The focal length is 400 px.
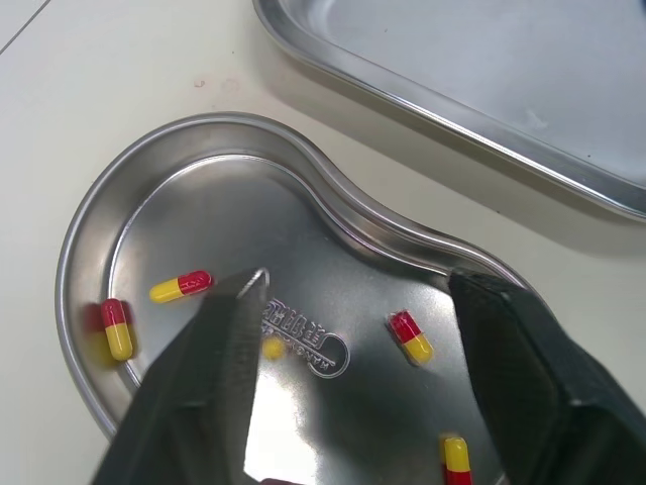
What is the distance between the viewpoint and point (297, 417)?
0.138 metres

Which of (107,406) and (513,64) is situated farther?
(513,64)

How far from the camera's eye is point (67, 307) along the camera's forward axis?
0.138m

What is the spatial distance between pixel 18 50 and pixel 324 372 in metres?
0.222

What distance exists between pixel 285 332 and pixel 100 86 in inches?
5.83

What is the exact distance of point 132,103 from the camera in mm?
182

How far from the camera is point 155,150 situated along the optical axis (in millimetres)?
161

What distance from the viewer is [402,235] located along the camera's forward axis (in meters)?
0.138

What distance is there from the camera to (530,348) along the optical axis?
0.066 meters

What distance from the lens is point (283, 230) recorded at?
0.154 m

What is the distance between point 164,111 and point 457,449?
0.585ft

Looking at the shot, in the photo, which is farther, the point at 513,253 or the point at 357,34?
the point at 357,34

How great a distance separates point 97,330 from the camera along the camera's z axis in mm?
142

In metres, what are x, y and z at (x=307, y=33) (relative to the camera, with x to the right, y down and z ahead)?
(-0.009, -0.083, 0.159)

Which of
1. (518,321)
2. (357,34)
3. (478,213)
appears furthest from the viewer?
(357,34)

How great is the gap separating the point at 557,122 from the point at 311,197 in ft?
0.357

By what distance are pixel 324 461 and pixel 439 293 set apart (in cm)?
7.0

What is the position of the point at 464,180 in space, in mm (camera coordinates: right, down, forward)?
(54, -24, 159)

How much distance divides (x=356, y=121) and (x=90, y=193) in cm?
11.2

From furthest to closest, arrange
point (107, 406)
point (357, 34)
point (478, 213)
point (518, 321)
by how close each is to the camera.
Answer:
point (357, 34)
point (478, 213)
point (107, 406)
point (518, 321)

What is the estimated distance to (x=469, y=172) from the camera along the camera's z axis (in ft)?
0.522

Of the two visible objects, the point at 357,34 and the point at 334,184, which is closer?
the point at 334,184

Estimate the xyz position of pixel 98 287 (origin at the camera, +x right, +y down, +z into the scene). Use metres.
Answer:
(-0.087, 0.017, 0.148)
